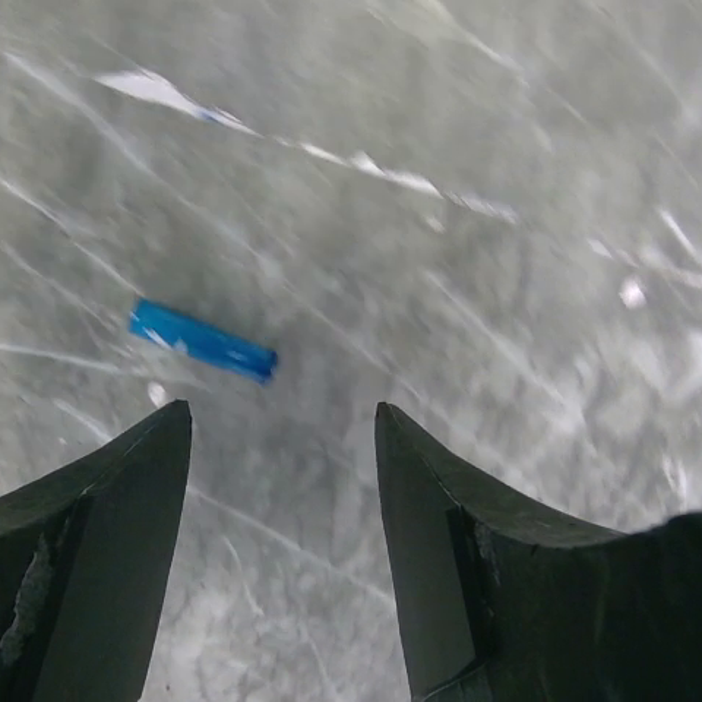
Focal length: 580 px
**For the blue battery, what's the left/right correction for the gripper?
A) 3.1 cm right B) 3.1 cm left**
B)

**How far must you still advance to be level with the blue battery?
A) 1.7 cm B) 2.8 cm**
B)

